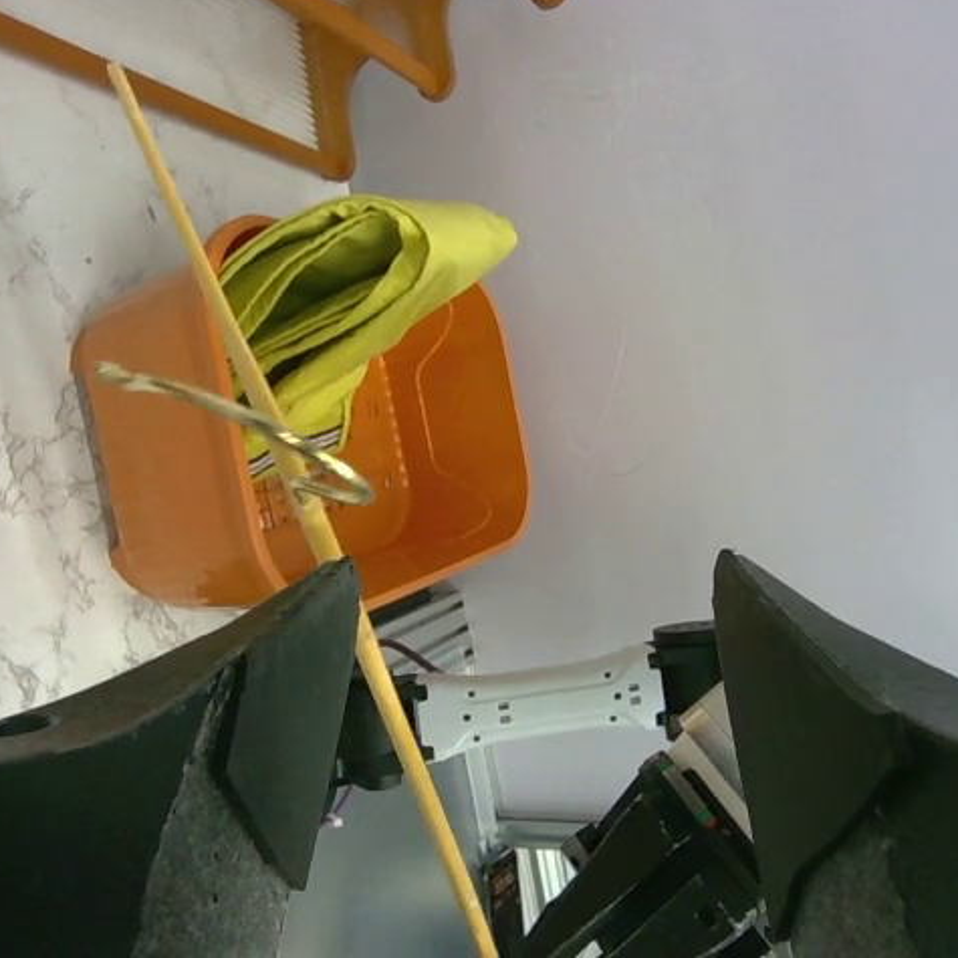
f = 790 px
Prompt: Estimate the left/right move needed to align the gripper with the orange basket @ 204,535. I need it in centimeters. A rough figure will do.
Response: The TCP must translate sideways to align with the orange basket @ 204,535, by 21 cm left.

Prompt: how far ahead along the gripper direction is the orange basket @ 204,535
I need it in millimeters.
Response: Ignoring sideways offset, the orange basket @ 204,535 is ahead of the fingertips along the approach axis by 208 mm.

